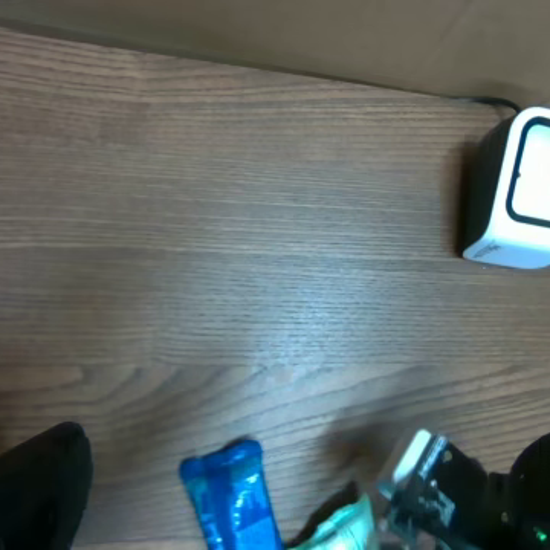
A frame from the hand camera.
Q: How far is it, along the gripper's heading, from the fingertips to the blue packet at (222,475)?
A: 193 millimetres.
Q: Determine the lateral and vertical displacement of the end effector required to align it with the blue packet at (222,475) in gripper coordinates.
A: Left by 91 millimetres, down by 221 millimetres.
